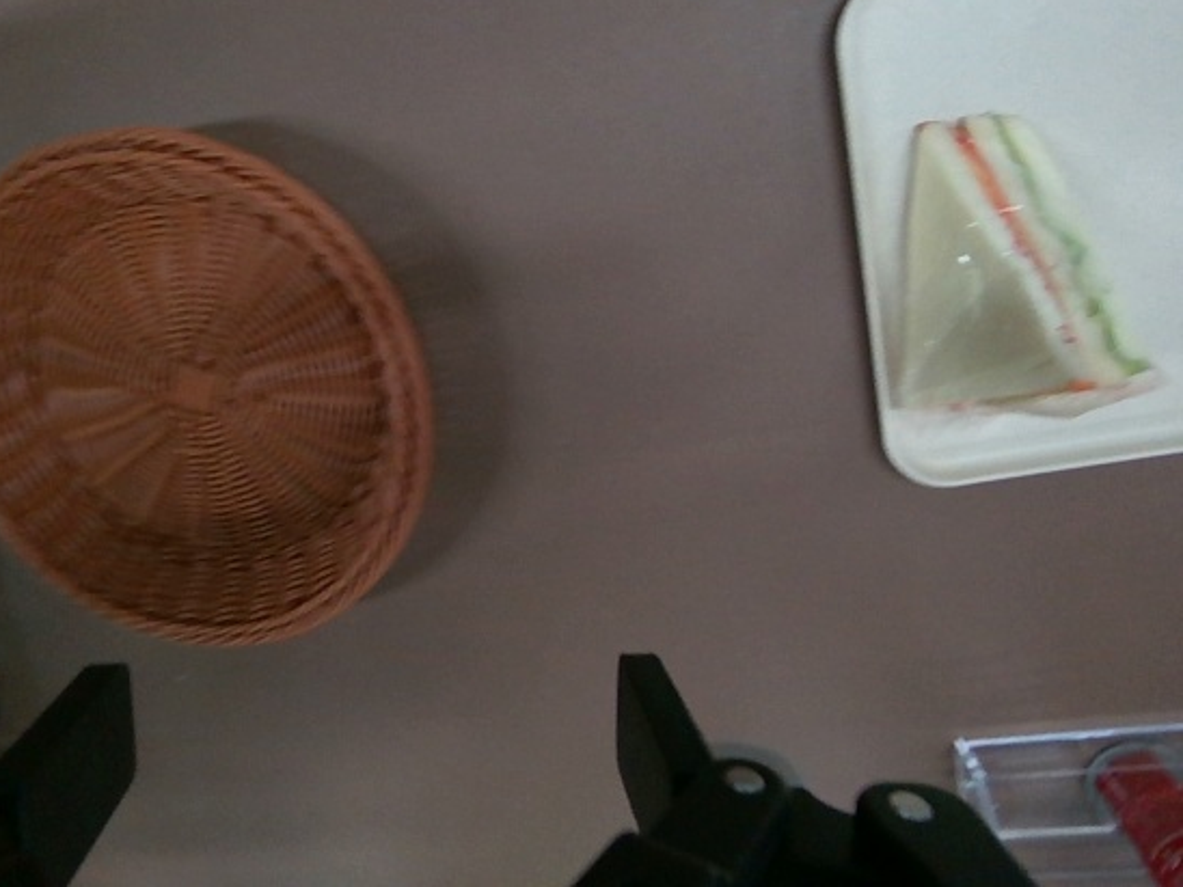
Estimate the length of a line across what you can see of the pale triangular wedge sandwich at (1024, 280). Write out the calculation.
Actual size ≈ 13.8 cm
Opposite edges: (1023, 404), (1027, 127)
Size in the image = sqrt((1027 - 1023)^2 + (404 - 127)^2) = 277 px
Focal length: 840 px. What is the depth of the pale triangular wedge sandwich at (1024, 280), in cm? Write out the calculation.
Distance = focal length * actual size / size in the image = 840 * 13.8 / 277 = 41.8 cm
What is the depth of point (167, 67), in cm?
45.1
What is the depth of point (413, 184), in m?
0.451
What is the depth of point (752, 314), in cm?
44.6
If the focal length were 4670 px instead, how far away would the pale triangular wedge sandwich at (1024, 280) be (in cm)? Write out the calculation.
Distance = focal length * actual size / size in the image = 4670 * 13.8 / 277 = 232.7 cm
